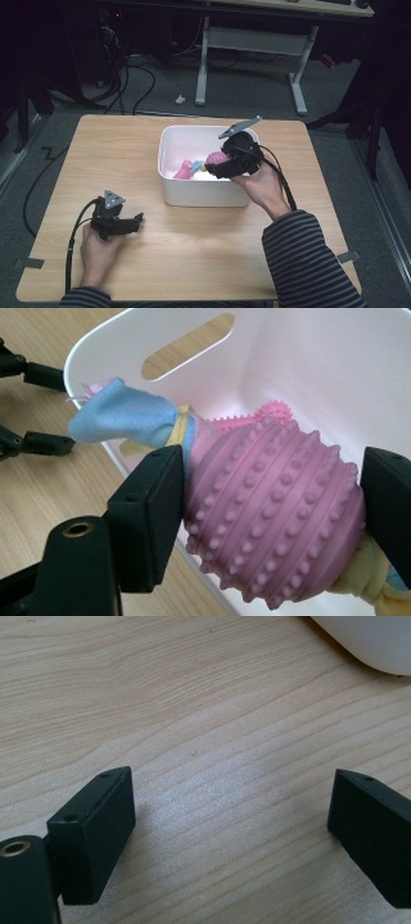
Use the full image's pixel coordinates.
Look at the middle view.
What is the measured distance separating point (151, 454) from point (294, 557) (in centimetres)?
4.9

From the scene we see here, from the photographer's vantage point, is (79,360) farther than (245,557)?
Yes

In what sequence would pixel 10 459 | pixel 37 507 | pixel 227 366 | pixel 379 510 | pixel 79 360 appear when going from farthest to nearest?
1. pixel 10 459
2. pixel 37 507
3. pixel 227 366
4. pixel 79 360
5. pixel 379 510

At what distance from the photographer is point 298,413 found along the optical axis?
30.5 centimetres

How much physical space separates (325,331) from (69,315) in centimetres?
30.8

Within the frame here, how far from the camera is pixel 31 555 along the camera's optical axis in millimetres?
285

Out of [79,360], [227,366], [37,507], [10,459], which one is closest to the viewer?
[79,360]

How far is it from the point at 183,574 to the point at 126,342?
181mm

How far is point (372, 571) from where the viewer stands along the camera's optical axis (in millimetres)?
88

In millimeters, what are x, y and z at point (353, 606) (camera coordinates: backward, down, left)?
(-239, 115, -117)

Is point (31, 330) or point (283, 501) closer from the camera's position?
point (283, 501)

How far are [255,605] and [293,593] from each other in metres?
0.18

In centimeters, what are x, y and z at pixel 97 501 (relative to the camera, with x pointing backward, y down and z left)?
(-29.9, 3.5, 9.5)

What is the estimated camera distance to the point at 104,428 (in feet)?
0.38

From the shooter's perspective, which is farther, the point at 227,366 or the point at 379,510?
the point at 227,366

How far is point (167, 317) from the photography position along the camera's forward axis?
20.2 cm

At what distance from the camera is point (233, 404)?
1.042 ft

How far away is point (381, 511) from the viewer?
0.271 feet

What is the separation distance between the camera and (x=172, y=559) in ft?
0.89

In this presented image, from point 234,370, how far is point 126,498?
0.787 ft

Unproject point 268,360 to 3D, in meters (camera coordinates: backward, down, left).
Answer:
(-0.289, -0.095, -0.059)

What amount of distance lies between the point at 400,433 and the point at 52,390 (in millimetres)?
338

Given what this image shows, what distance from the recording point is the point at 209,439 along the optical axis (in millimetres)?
112
